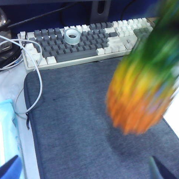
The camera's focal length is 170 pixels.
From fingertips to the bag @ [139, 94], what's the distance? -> I'd put it at 14.2 centimetres.
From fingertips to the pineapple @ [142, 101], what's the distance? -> I'd put it at 14.5 centimetres.
